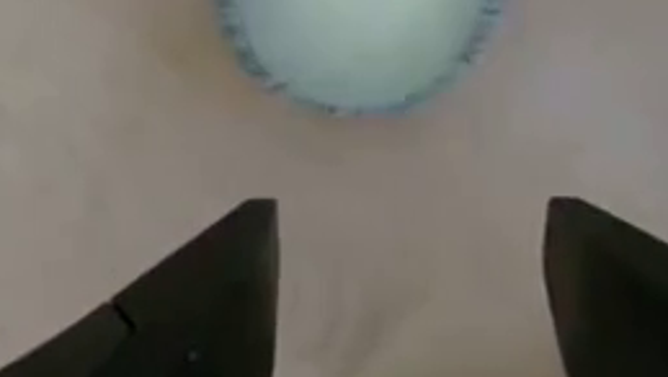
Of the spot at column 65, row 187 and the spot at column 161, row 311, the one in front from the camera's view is the spot at column 161, row 311.
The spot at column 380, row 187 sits 0.221 m from the camera.
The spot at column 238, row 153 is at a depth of 0.215 m.
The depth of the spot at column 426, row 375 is 0.241 m.
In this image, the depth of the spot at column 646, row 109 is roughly 0.221 m.
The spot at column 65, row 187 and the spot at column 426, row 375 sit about 0.111 m from each other.
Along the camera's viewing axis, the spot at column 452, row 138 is 0.219 m out.
